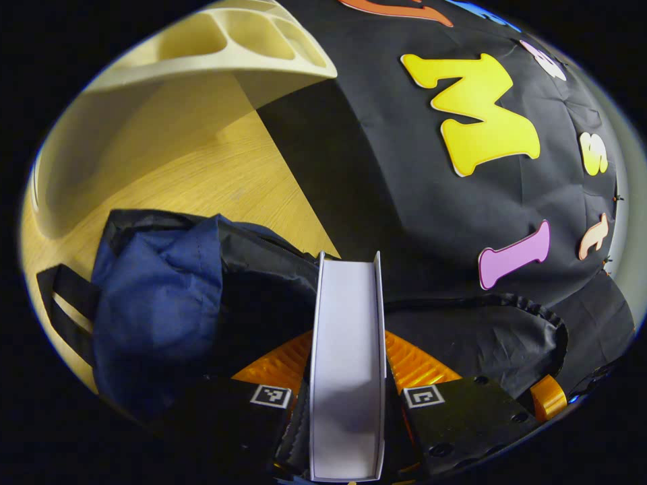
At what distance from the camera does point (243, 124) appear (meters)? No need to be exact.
Approximately 0.30 m.

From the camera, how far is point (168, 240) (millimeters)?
Approximately 119 mm.

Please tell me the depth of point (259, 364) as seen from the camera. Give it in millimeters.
Approximately 91 mm.

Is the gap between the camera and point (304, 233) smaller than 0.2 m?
No.

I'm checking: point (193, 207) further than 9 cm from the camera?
Yes.

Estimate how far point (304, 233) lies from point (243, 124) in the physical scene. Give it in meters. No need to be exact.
Approximately 0.26 m.

